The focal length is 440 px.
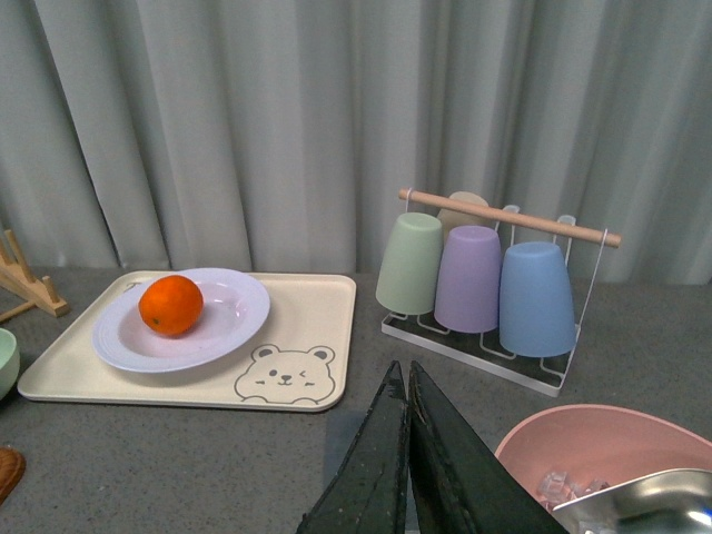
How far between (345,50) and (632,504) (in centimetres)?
57.3

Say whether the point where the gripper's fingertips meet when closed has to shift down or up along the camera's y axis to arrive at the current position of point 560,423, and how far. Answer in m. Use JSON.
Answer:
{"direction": "down", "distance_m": 0.098}

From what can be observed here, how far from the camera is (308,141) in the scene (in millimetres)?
622

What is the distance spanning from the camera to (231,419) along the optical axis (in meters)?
0.474

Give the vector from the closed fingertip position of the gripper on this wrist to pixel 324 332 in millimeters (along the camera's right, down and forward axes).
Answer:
(-52, 59, 502)

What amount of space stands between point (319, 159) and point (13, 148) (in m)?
0.456

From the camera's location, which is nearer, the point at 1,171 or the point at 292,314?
the point at 292,314

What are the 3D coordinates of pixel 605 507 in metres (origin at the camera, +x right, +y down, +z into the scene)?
(0.180, 0.170, 0.317)

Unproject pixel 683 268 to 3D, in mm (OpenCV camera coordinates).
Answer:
(527, -6, 707)

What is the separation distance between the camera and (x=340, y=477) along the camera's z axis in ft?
0.216

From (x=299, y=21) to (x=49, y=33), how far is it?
1.039ft

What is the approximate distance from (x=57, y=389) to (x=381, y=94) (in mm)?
554

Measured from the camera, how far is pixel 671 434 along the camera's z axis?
0.330 metres

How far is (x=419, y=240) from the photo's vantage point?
0.504m

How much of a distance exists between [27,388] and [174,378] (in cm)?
16.5

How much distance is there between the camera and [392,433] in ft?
0.246

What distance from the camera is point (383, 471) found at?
0.067 meters

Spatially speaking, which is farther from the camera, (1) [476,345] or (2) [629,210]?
(2) [629,210]

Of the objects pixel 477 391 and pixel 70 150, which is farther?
pixel 70 150

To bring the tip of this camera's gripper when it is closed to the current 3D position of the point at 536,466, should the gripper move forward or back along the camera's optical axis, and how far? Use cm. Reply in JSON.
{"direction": "forward", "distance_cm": 25.7}

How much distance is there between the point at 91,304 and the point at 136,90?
0.316 meters

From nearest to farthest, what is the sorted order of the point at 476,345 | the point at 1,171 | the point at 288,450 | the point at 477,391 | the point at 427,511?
the point at 427,511
the point at 288,450
the point at 477,391
the point at 476,345
the point at 1,171

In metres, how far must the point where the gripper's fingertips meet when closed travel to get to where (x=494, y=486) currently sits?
0.039

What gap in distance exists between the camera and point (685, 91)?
0.571m

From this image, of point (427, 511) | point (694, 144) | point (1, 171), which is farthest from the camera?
point (1, 171)

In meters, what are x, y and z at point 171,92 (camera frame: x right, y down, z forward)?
(-0.244, -0.237, 0.582)

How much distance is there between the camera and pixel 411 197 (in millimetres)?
576
